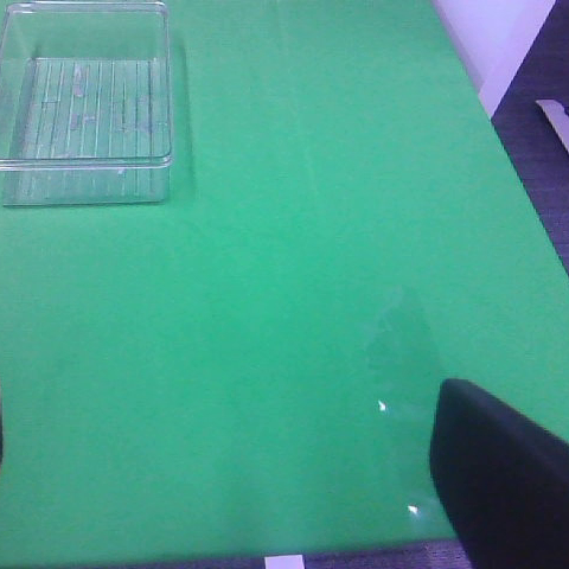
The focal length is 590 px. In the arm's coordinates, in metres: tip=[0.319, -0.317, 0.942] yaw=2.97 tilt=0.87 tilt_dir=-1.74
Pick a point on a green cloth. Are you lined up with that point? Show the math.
Green cloth: at (219, 358)
Where the gripper would land if lowered vertically: (212, 525)
Gap right in the picture ≈ 0.005 m
Gap up in the picture ≈ 0.094 m
Picture right, in the arm's axes = (cos(yaw), sin(yaw)) = (cos(2.97), sin(2.97)) = (-0.985, 0.171)
Picture up, in the arm's axes = (-sin(yaw), cos(yaw)) = (-0.171, -0.985)
Move = gap right × picture right + gap up × picture up = 0.005 × (-0.985, 0.171) + 0.094 × (-0.171, -0.985) = (-0.021, -0.092) m
Target = tip + move = (0.319, -0.317) + (-0.021, -0.092) = (0.298, -0.409) m
Length of the move = √((-0.021)² + (-0.092)²) = 0.094 m
Lined up (within 0.02 m)? 0.094 ≥ 0.02, so no
